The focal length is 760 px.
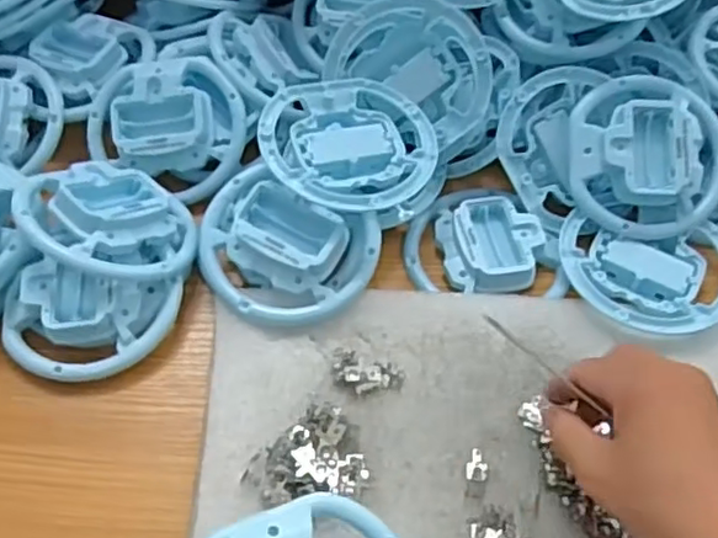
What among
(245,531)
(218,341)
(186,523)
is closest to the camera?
(245,531)

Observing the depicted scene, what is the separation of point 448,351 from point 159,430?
0.537 ft

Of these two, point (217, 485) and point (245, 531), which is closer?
point (245, 531)

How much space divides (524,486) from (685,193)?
210 millimetres

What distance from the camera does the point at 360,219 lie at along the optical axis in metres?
0.452

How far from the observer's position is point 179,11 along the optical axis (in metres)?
0.561

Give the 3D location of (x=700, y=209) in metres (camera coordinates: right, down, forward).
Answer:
(0.210, -0.036, 0.466)

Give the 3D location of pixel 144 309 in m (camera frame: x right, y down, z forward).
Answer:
(-0.124, 0.024, 0.439)

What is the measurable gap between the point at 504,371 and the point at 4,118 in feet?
1.167

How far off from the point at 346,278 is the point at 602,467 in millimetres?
185

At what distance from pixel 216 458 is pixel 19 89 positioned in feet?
0.949

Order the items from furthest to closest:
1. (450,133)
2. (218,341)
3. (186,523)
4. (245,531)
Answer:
1. (450,133)
2. (218,341)
3. (186,523)
4. (245,531)

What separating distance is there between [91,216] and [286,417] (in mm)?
153

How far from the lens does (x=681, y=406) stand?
0.319 meters

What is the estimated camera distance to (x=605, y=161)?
46.2 centimetres

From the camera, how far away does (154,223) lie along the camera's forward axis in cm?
44.3

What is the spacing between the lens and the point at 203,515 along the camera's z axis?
372 mm

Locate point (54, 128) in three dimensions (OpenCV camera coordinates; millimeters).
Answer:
(-201, -93, 499)

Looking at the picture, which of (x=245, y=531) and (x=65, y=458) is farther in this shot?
(x=65, y=458)

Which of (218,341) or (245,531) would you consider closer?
(245,531)

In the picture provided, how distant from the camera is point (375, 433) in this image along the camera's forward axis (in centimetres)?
39.9

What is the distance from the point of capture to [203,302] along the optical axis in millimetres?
459

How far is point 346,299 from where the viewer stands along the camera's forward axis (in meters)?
0.435
